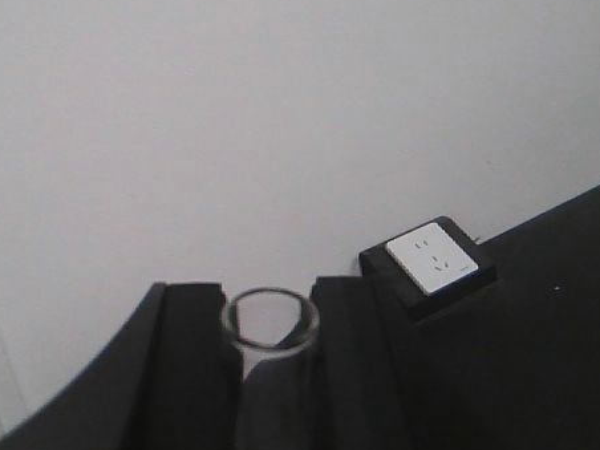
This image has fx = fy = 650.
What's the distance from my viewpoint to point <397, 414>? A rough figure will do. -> 4 inches.
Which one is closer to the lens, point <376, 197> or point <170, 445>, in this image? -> Point <170, 445>.
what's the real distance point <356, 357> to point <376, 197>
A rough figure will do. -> 29 inches.
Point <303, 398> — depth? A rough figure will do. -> 4 inches.
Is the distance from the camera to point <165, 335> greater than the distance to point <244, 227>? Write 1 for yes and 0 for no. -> 0
